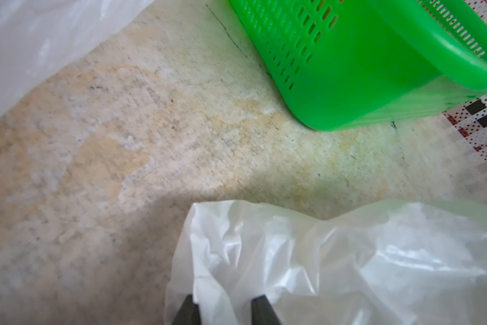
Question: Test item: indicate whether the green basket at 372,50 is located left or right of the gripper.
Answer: Right

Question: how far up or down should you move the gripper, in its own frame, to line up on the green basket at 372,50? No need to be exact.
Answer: Up 9 cm

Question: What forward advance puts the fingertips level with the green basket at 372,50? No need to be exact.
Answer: ~8 cm

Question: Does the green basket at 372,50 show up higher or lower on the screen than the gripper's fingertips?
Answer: Higher

